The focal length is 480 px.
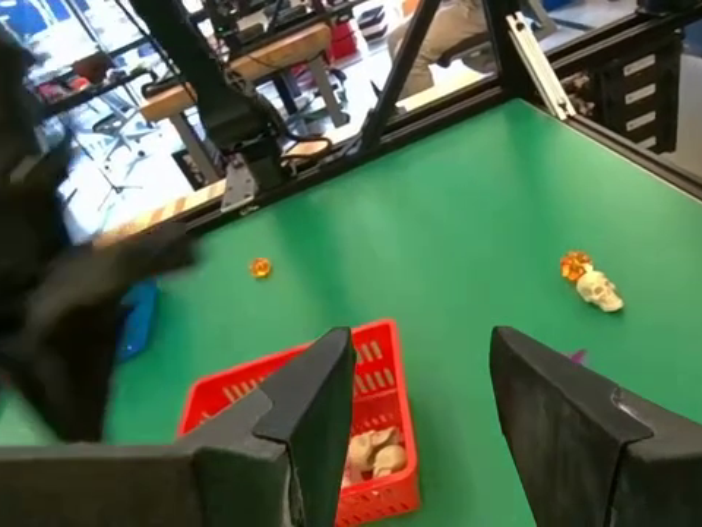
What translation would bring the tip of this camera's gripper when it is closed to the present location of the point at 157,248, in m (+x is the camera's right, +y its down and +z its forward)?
(-0.095, -0.026, 0.088)

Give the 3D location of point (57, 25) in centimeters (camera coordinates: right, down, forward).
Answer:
(-193.6, -157.3, 323.6)

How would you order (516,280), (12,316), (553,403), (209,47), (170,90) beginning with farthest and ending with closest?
(170,90) > (209,47) > (516,280) > (12,316) > (553,403)

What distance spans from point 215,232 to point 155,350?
8.84 inches

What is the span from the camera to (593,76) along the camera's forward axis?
62.7 cm

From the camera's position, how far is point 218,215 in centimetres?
66.8

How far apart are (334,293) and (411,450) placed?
0.772ft

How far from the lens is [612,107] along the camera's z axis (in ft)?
2.110

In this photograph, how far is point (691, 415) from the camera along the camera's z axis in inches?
9.46

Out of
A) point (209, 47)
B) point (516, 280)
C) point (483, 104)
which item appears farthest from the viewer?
point (483, 104)

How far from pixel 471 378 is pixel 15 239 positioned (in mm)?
264

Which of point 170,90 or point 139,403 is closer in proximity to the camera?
point 139,403

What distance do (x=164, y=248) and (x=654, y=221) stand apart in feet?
1.172

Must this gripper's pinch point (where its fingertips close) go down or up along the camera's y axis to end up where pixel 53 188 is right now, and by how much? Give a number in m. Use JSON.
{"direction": "up", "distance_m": 0.055}

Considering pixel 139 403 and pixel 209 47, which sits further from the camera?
pixel 209 47

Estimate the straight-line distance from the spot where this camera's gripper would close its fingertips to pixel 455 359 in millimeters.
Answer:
237

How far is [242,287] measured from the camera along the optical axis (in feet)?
1.712

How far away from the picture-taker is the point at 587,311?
32.1 centimetres

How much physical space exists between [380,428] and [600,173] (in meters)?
0.317

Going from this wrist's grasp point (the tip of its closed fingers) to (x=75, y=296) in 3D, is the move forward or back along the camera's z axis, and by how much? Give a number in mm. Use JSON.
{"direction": "forward", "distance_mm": 94}

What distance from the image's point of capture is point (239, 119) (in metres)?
0.591

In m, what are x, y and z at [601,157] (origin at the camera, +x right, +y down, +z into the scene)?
(0.249, -0.105, 0.456)

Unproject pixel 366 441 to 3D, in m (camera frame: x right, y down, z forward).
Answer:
(0.010, 0.108, 0.286)

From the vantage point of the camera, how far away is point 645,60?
61.4cm

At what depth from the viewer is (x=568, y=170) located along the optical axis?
0.461 m

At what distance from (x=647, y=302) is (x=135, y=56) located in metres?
3.837

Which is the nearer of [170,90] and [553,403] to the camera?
[553,403]
